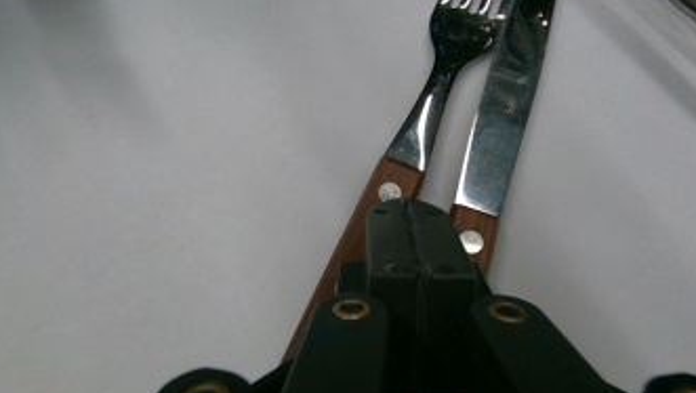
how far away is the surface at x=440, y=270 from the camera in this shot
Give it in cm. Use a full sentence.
The surface at x=440, y=270 sits 7.2 centimeters from the camera.
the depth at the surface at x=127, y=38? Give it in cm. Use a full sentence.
The camera is separated from the surface at x=127, y=38 by 15.2 centimeters.
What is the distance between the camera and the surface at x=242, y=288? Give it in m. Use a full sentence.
The range from the camera to the surface at x=242, y=288 is 0.117 meters.
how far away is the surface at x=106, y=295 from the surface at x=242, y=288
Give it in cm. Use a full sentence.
Measured in 3D, the distance from the surface at x=242, y=288 to the surface at x=106, y=295 is 3.5 centimeters.
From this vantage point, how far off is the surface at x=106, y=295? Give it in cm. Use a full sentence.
In this image, the depth of the surface at x=106, y=295 is roughly 11.7 centimeters.
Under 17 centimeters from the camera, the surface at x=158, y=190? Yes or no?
yes
